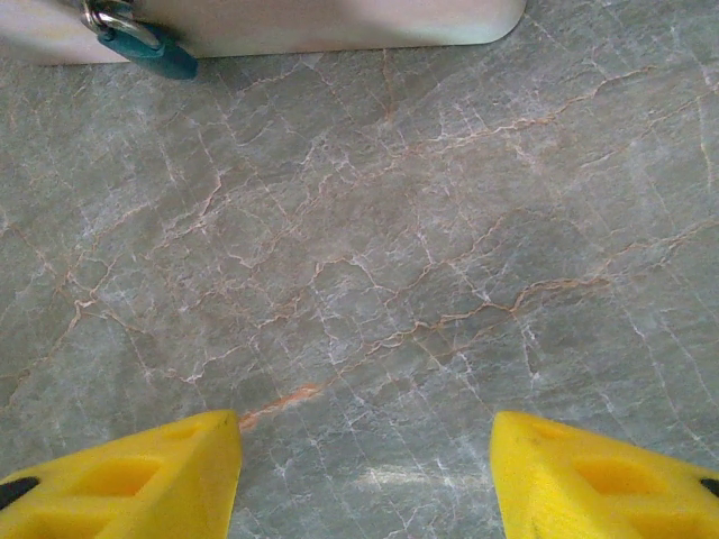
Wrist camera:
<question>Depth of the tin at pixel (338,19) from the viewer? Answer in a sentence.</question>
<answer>In camera coordinates, the tin at pixel (338,19) has a depth of 13.5 centimeters.</answer>
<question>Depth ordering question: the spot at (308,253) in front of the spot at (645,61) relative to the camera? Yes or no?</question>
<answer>No</answer>
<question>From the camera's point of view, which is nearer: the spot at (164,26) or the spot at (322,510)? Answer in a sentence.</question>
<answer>Between the spot at (164,26) and the spot at (322,510), the one more in the foreground is the spot at (164,26).</answer>
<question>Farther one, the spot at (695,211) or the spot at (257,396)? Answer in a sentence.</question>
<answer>Checking the spot at (695,211) against the spot at (257,396), the farther from the camera turns out to be the spot at (257,396).</answer>
